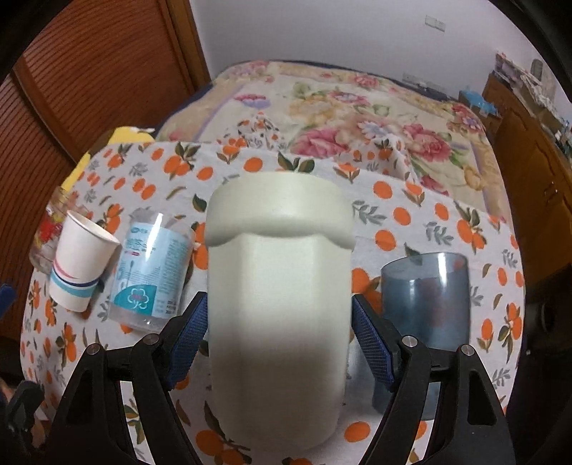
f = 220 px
**Question:** The spot at (217, 330) closer than the spot at (247, 111)?
[A] No
[B] Yes
**Answer:** [B] Yes

**Question:** depth from camera for the blue tinted cup at pixel (425, 296)
[A] 2.4cm
[B] 9.8cm
[C] 1.2cm
[D] 4.8cm
**Answer:** [B] 9.8cm

**Question:** What distance is the spot at (313, 313) from the camera at?
[A] 4.3cm
[B] 16.2cm
[C] 8.4cm
**Answer:** [C] 8.4cm

**Question:** Say the depth of the spot at (434, 357).
[A] 1.8cm
[B] 6.2cm
[C] 3.3cm
[D] 1.0cm
**Answer:** [B] 6.2cm

**Question:** Need depth of the spot at (283, 55) from the camera.
[A] 40.6cm
[B] 266.8cm
[C] 76.1cm
[D] 142.5cm
**Answer:** [D] 142.5cm

**Question:** Distance from camera to the spot at (170, 116): does it exceed 30cm?
[A] Yes
[B] No
**Answer:** [A] Yes

**Question:** I want to know how far the spot at (451, 182) is from the camera.
[A] 52.0cm
[B] 86.9cm
**Answer:** [A] 52.0cm

